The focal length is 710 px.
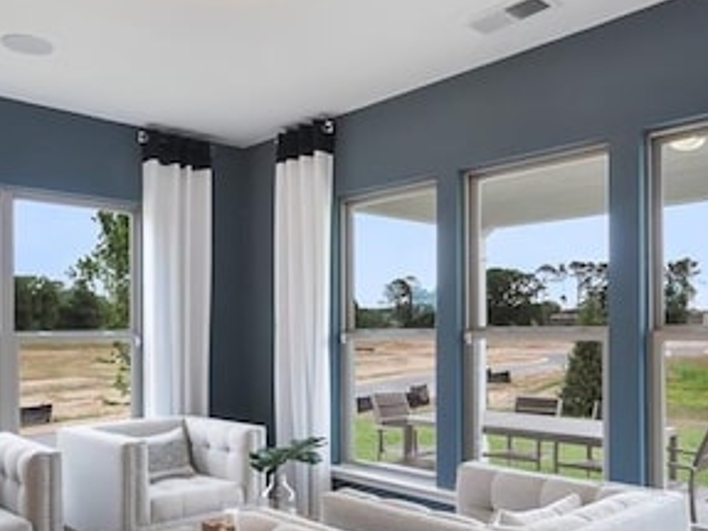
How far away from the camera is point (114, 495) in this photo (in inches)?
143

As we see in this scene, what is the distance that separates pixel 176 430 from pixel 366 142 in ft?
7.26

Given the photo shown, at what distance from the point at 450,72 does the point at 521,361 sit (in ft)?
5.41

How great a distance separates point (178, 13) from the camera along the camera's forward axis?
337 cm

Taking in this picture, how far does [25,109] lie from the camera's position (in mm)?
4537

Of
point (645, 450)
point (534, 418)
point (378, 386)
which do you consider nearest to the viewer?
point (645, 450)

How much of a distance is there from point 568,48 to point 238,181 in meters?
2.77

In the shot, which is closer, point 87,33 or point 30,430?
point 87,33

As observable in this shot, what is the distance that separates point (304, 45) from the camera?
3.73 metres

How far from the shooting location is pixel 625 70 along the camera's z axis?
135 inches

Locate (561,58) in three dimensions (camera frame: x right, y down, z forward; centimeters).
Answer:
(102, -99, 367)

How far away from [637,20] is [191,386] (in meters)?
3.45

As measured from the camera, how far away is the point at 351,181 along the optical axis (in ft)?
15.7

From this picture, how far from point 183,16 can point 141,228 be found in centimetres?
199

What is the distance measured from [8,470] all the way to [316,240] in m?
2.32

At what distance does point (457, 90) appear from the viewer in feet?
13.7

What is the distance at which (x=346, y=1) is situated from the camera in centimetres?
325

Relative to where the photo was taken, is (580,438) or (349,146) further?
(349,146)

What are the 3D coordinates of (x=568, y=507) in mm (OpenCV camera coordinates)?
(683, 775, 2187)

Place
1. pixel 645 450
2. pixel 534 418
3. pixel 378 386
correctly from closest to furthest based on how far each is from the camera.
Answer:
pixel 645 450 → pixel 534 418 → pixel 378 386

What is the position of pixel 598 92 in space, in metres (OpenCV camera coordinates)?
(1.15, -0.79, 3.51)

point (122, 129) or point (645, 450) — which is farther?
point (122, 129)

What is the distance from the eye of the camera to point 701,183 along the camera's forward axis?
3311 mm
